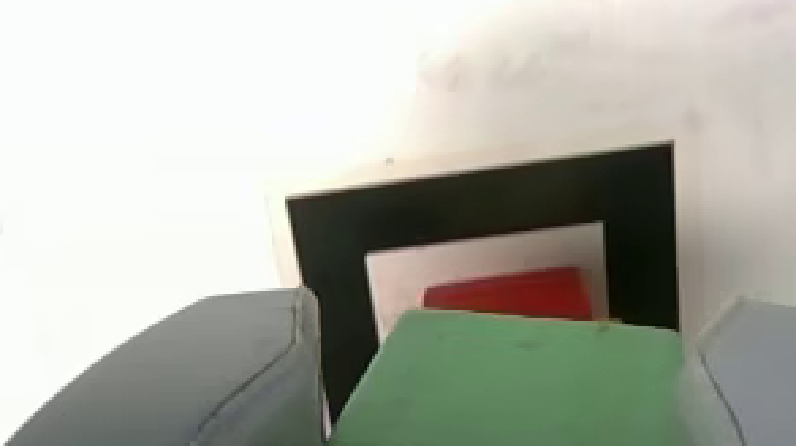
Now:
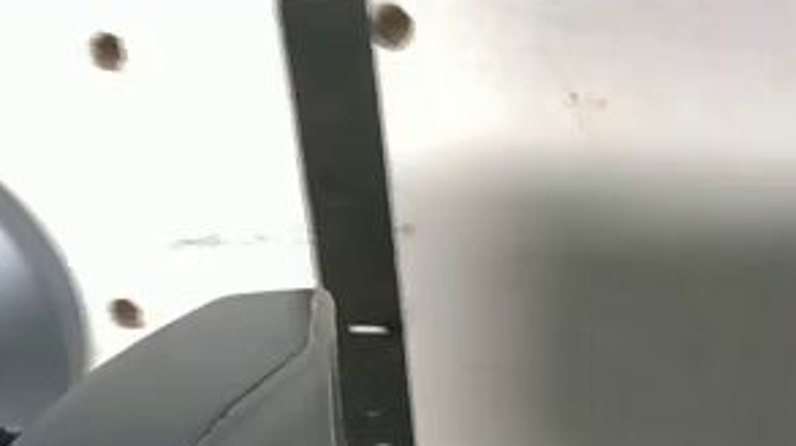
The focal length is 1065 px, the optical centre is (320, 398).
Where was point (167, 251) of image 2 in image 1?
out of view
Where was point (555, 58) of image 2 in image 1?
out of view
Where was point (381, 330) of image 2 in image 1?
out of view
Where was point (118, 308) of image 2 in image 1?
out of view
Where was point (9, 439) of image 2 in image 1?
out of view
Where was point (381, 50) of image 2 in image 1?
out of view
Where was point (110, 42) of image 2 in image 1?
out of view
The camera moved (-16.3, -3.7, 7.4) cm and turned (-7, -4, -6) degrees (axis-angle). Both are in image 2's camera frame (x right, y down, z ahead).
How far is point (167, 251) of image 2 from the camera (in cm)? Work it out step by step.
Match in image 1: out of view, so can't triangulate
Estimated depth ≈ 26.0 cm
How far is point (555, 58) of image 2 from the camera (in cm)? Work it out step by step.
Match in image 1: out of view, so can't triangulate
Estimated depth ≈ 21.5 cm
